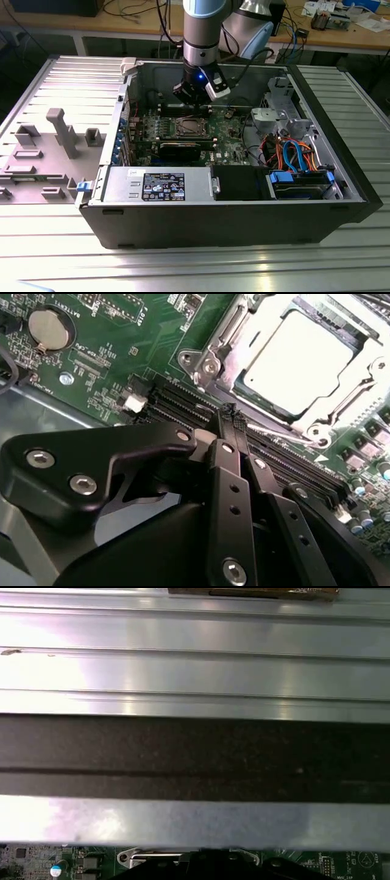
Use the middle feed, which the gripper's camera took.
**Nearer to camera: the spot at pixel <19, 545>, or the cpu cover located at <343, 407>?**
The spot at pixel <19, 545>.

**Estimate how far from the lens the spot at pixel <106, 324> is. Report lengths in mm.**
The camera is 151 millimetres from the spot at pixel <106, 324>.

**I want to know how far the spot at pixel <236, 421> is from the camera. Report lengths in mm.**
Around 151 millimetres.

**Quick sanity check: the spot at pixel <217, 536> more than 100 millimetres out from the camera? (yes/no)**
no

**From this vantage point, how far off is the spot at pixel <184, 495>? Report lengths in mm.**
Roughly 112 millimetres from the viewpoint.

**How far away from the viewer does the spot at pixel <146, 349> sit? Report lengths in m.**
It's about 0.156 metres away.

